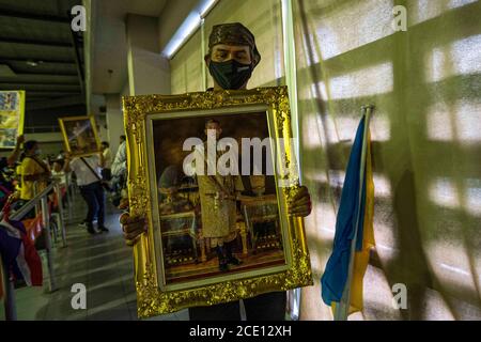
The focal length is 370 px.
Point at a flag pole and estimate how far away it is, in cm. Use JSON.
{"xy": [345, 295], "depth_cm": 144.3}
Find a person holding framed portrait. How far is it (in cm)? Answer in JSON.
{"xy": [231, 76], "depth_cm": 128.3}
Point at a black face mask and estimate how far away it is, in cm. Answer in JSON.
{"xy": [230, 74], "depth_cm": 128.0}
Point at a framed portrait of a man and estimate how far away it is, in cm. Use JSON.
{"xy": [213, 198], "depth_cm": 121.5}
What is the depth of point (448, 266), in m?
1.293
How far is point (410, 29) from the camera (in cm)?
134.0
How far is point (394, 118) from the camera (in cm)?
142.9
